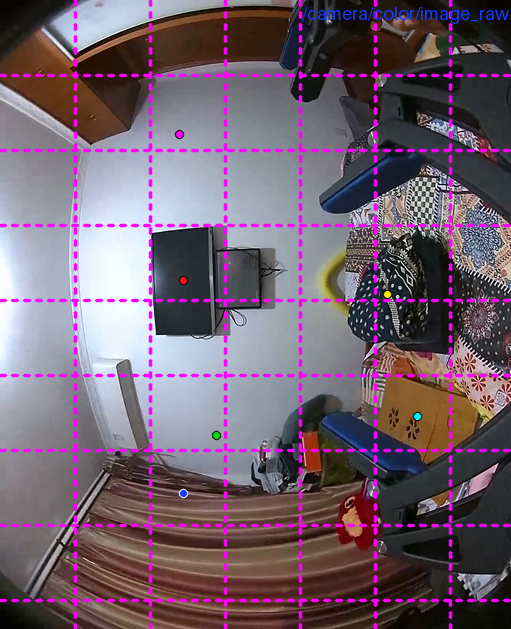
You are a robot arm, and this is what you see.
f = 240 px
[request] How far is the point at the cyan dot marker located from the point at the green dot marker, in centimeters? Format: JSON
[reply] {"value_cm": 155}
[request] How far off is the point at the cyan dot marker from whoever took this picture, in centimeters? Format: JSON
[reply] {"value_cm": 61}
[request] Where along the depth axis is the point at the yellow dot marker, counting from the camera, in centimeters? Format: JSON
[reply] {"value_cm": 44}
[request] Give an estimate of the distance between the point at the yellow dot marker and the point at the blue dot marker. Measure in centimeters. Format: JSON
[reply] {"value_cm": 197}
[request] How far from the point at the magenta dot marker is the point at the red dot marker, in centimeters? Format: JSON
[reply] {"value_cm": 120}
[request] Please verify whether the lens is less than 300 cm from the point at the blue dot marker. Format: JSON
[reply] {"value": true}
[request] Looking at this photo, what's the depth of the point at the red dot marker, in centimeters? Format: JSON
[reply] {"value_cm": 153}
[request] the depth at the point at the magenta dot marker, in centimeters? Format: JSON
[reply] {"value_cm": 145}
